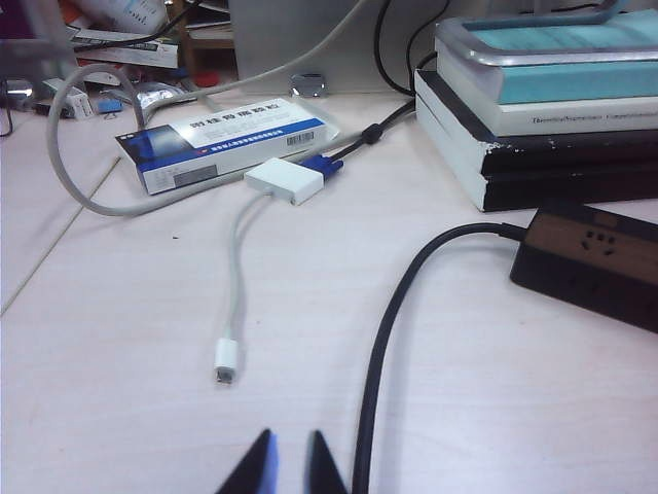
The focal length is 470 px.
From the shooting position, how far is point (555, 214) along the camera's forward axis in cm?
32.2

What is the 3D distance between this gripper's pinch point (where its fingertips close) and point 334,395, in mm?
158

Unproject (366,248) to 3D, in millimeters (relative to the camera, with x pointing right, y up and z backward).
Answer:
(22, 0, -349)

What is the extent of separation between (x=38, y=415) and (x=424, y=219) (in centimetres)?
28.5

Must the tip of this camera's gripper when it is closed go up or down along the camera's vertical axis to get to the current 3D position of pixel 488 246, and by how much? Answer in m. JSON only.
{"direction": "up", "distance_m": 0.039}

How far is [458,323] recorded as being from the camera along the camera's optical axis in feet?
0.94

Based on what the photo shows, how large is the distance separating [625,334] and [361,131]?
320 millimetres

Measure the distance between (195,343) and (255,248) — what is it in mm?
95

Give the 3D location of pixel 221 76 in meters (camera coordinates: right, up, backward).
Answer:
(-0.167, 0.246, -0.672)

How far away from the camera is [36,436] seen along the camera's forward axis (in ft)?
0.77

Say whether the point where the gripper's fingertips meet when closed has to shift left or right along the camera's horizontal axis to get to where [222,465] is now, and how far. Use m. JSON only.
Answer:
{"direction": "left", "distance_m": 0.044}

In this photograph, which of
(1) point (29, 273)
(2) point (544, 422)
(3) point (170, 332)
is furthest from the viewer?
(1) point (29, 273)

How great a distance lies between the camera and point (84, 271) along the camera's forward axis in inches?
13.26

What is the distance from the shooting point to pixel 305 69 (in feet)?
1.98

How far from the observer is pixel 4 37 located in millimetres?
574

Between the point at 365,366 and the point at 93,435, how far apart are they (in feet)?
0.47

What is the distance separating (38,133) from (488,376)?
1.804 ft

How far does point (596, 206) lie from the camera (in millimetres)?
389

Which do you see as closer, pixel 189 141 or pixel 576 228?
pixel 576 228

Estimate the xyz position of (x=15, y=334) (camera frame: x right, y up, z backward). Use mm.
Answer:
(-198, -53, -289)

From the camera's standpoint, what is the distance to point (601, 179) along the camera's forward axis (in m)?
0.38

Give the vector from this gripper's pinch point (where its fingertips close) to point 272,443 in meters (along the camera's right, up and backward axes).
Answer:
(-0.022, -0.056, -0.130)

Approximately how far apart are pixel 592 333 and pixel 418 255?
11.6 cm

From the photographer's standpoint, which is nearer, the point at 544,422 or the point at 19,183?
the point at 544,422

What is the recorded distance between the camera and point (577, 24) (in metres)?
0.48

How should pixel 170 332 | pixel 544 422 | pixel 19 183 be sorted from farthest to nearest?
pixel 19 183, pixel 170 332, pixel 544 422
